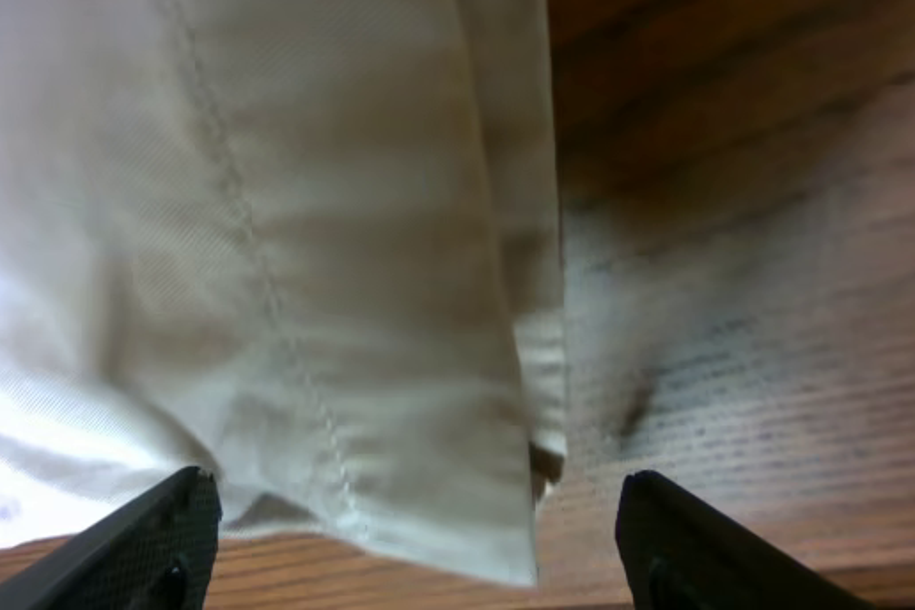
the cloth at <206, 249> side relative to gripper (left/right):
left
